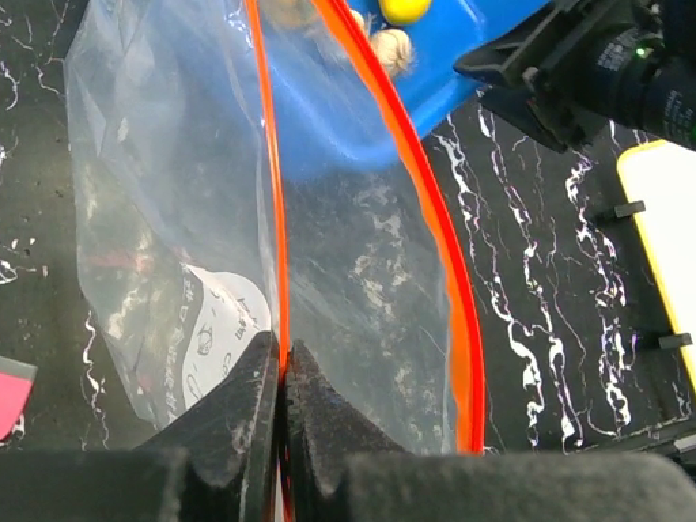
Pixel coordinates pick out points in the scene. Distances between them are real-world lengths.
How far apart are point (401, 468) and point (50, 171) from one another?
45.1 cm

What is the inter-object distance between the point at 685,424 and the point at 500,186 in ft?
1.067

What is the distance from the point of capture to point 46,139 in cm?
42.2

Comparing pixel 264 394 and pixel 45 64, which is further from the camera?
pixel 45 64

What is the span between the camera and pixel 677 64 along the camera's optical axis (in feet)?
1.097

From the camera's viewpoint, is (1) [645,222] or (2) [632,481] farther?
(1) [645,222]

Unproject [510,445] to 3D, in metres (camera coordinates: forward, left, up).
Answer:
(0.543, -0.145, -0.167)

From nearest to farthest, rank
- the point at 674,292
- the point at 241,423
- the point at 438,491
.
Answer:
the point at 438,491, the point at 241,423, the point at 674,292

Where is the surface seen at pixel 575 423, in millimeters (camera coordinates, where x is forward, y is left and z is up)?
(585, -218, -157)

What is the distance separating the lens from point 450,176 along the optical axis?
59.5cm

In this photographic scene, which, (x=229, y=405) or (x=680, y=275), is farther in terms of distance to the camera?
(x=680, y=275)

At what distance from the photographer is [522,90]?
1.326 ft

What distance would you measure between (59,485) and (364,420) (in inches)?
2.36

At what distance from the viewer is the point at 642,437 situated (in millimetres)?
622

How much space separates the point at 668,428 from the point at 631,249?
0.640 feet

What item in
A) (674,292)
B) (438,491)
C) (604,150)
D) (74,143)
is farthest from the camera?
(604,150)

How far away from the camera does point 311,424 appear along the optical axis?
8.7cm

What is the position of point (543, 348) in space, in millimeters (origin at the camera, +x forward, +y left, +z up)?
(590, -188, -86)

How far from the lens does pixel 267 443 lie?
0.258 feet

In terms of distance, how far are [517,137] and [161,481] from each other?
2.171 ft

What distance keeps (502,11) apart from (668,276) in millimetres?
326

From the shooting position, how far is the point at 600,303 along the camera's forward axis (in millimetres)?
643

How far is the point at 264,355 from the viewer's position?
122mm
